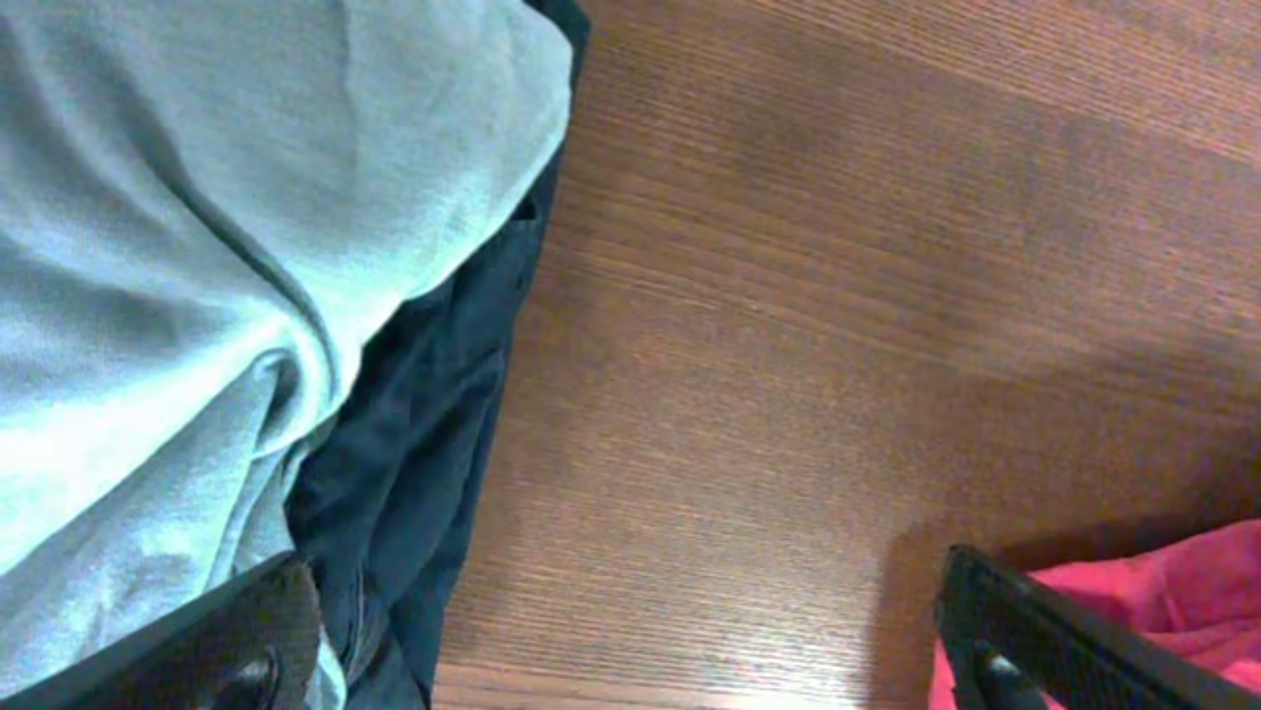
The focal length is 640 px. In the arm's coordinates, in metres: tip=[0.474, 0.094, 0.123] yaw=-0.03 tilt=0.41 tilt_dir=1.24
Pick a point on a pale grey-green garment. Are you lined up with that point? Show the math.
Pale grey-green garment: pixel (272, 154)
Spot straight below the gripper: (581, 428)
Offset right in the image ≈ -0.063 m
Offset up in the image ≈ 0.069 m
Image right, in the arm's axes = (cos(yaw), sin(yaw)) = (cos(-0.03), sin(-0.03)) = (1.000, -0.030)
Image up, in the arm's axes = (-sin(yaw), cos(yaw)) = (0.030, 1.000)
Move = offset right · image right + offset up · image up = -0.063 · (1.000, -0.030) + 0.069 · (0.030, 1.000) = (-0.061, 0.071) m
New position = tip + move = (0.474, 0.094) + (-0.061, 0.071) = (0.413, 0.165) m
Length of the move = √((-0.061)² + 0.071²) = 0.094 m
Lined up (within 0.02 m)? 0.094 ≥ 0.02, so no
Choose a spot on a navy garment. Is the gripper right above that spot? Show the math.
Navy garment: pixel (387, 486)
Spot straight below the gripper: (581, 428)
Offset right in the image ≈ -0.049 m
Offset up in the image ≈ -0.001 m
Image right, in the arm's axes = (cos(yaw), sin(yaw)) = (cos(-0.03), sin(-0.03)) = (1.000, -0.030)
Image up, in the arm's axes = (-sin(yaw), cos(yaw)) = (0.030, 1.000)
Move = offset right · image right + offset up · image up = -0.049 · (1.000, -0.030) + (-0.001) · (0.030, 1.000) = (-0.049, 0.000) m
New position = tip + move = (0.474, 0.094) + (-0.049, 0.000) = (0.425, 0.094) m
Length of the move = √((-0.049)² + 0.000²) = 0.049 m
Lined up (within 0.02 m)? 0.049 ≥ 0.02, so no
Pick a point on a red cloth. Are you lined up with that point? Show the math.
Red cloth: pixel (1179, 592)
Spot straight below the gripper: (581, 428)
Offset right in the image ≈ 0.233 m
Offset up in the image ≈ -0.066 m
Image right, in the arm's axes = (cos(yaw), sin(yaw)) = (cos(-0.03), sin(-0.03)) = (1.000, -0.030)
Image up, in the arm's axes = (-sin(yaw), cos(yaw)) = (0.030, 1.000)
Move = offset right · image right + offset up · image up = 0.233 · (1.000, -0.030) + (-0.066) · (0.030, 1.000) = (0.231, -0.073) m
New position = tip + move = (0.474, 0.094) + (0.231, -0.073) = (0.705, 0.021) m
Length of the move = √(0.231² + (-0.073)²) = 0.242 m
Lined up (within 0.02 m)? 0.242 ≥ 0.02, so no
